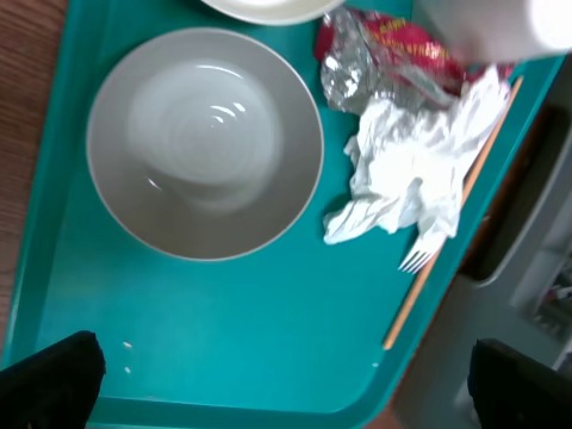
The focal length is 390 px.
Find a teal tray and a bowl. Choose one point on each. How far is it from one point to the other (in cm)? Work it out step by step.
Teal tray: pixel (240, 339), depth ≈ 30.1 cm
Bowl: pixel (205, 129), depth ≈ 23.6 cm
Difference in the image plane ≈ 14.9 cm
Depth difference = 30.1 − 23.6 = 6.5 cm
Total distance = √(difference in the image plane² + depth difference²) = √(14.9² + 6.5²) = 16.3 cm
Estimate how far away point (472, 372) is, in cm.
9.5
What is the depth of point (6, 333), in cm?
23.6
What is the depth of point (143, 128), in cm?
22.4
